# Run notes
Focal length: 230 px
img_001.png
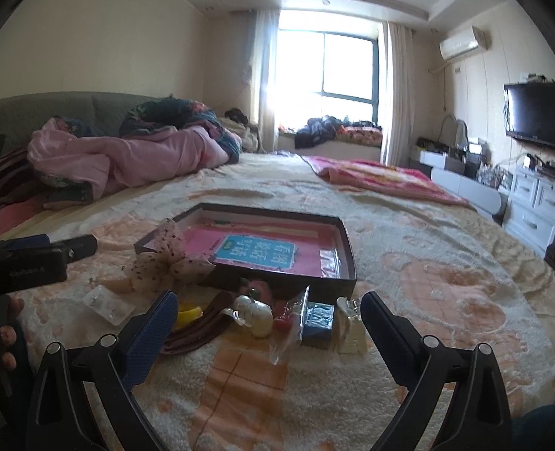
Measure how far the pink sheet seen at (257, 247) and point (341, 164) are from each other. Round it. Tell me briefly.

That's roughly 128 cm.

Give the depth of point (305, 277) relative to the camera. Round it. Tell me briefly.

24 cm from the camera.

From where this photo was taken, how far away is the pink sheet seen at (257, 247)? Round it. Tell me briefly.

That's 37 cm.

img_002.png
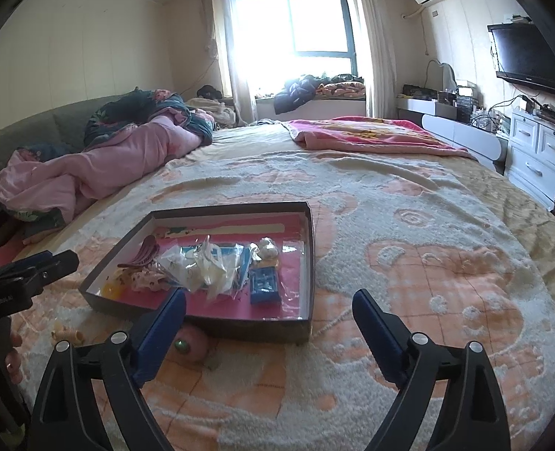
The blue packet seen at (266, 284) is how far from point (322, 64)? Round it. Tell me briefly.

About 344 cm apart.

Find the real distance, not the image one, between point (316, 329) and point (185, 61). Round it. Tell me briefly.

My estimate is 323 cm.

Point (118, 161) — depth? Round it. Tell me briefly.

I'd estimate 67 cm.

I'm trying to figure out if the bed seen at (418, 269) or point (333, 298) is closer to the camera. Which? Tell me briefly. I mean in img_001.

Point (333, 298) is closest.

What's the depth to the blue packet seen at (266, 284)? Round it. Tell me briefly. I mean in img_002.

Its depth is about 23 cm.

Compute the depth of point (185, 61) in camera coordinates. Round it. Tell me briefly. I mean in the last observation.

That's 218 cm.

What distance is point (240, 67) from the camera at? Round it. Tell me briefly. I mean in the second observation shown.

Depth: 213 cm.

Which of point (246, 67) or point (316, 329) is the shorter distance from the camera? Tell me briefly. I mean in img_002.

Closer: point (316, 329)

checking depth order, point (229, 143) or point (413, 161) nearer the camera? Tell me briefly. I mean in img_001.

Looks like point (229, 143).

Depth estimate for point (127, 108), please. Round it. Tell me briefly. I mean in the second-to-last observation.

It's roughly 127 cm from the lens.

